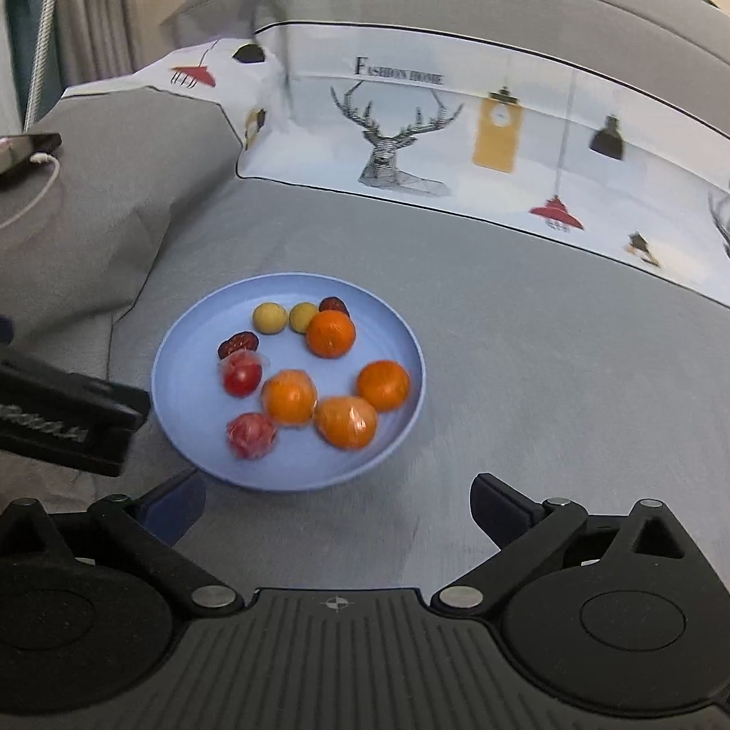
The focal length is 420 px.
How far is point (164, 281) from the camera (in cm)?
38.6
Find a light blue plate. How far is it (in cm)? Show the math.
Position in the image: (398, 336)
Edges: (151, 382), (424, 382)
Apparent size = 424 − 151 = 273 px
Physical size ≈ 19.5 cm
Distance from the camera = focal length × physical size / apparent size = 420 × 19.5 / 273 = 30.0 cm
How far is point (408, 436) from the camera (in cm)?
29.0
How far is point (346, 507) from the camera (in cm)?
25.5
